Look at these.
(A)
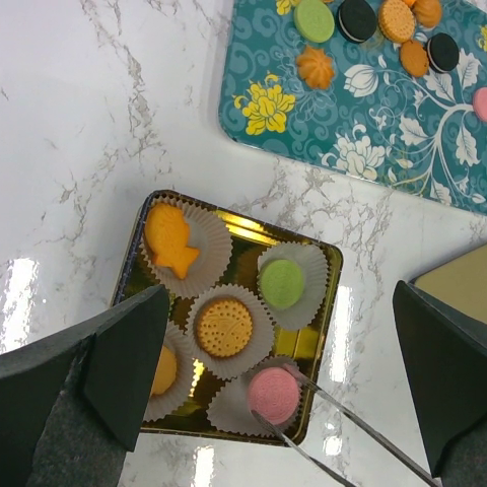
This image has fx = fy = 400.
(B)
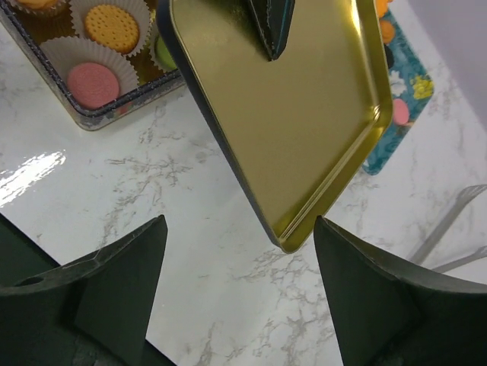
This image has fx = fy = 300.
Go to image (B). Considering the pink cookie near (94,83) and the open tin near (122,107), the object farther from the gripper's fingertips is the pink cookie.
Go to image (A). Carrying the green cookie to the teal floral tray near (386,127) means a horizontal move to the right in the frame.
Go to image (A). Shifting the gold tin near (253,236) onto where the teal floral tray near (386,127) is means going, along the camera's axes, 13.9 cm to the right, 12.3 cm up and 10.3 cm forward.
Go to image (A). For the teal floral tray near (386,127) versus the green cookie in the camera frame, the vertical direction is up.
